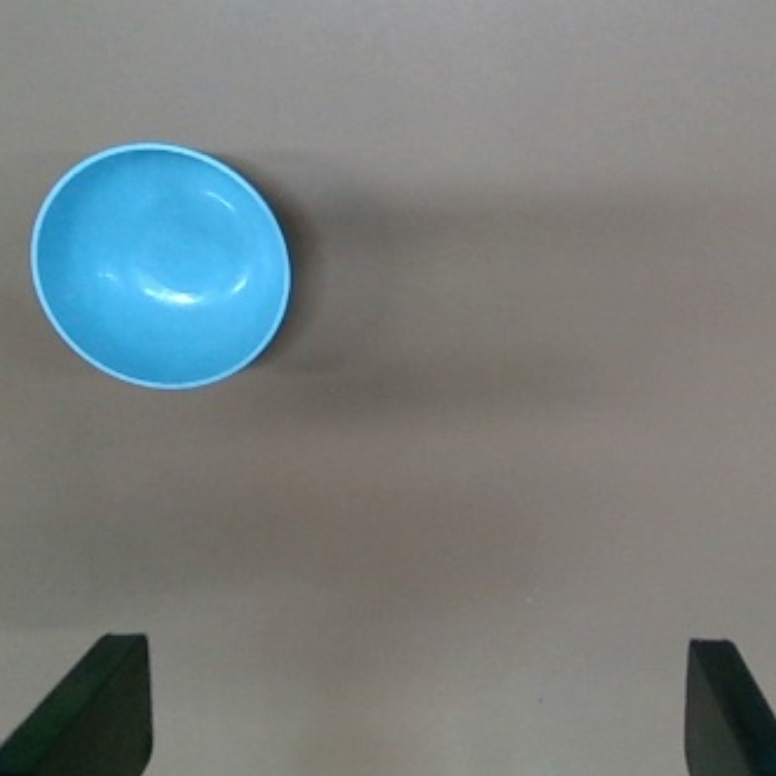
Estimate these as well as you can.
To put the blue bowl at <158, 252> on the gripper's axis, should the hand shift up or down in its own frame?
Up.

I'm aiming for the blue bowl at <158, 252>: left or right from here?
Left.

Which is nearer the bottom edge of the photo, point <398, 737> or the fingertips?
Point <398, 737>.

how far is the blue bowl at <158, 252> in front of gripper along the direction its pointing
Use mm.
Approximately 366 millimetres.

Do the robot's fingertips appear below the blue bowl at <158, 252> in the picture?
Yes.

